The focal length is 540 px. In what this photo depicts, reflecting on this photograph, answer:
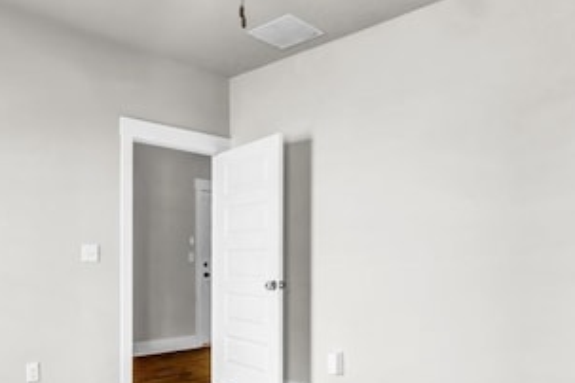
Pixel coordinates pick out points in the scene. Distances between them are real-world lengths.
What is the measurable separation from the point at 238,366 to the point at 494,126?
8.27 ft

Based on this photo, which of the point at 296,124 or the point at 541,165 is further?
the point at 296,124

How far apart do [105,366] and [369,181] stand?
2273mm

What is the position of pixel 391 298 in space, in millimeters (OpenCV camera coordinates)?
(680, 722, 3619)

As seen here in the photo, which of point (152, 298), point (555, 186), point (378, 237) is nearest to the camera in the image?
point (555, 186)

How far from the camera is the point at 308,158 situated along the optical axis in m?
4.22

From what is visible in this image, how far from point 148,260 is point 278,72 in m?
2.82

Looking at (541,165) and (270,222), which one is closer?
(541,165)

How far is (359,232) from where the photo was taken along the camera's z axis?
12.6 ft

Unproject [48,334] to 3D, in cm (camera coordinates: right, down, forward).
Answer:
(-159, 95, 337)

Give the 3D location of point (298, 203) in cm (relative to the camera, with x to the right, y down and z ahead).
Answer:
(7, 11, 426)

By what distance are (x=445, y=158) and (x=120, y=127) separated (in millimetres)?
2254

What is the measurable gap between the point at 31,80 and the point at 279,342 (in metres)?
2.45

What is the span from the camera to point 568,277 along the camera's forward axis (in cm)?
297

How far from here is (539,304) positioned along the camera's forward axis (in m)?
3.04

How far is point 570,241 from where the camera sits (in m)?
2.98

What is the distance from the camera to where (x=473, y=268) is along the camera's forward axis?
3290mm

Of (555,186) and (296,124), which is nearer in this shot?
(555,186)

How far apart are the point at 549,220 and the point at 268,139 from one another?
6.33 ft

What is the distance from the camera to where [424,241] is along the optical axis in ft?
11.5

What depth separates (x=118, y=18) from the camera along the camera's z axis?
11.9 feet

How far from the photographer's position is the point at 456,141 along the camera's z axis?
347cm

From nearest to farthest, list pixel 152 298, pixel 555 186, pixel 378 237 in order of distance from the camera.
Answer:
pixel 555 186 < pixel 378 237 < pixel 152 298
